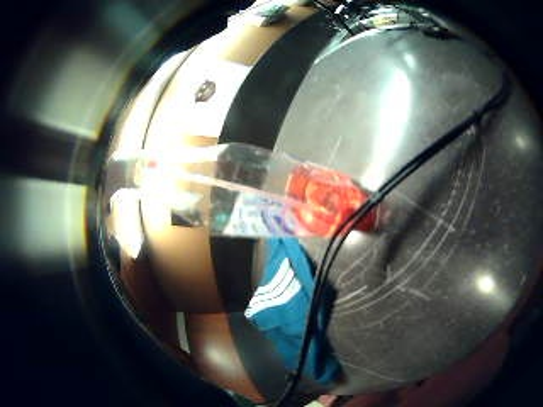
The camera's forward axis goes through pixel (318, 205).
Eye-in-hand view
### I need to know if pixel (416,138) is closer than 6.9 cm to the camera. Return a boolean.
False

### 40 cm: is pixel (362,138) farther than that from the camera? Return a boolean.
False

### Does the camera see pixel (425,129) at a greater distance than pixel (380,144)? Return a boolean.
False

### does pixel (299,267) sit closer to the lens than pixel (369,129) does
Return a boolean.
False

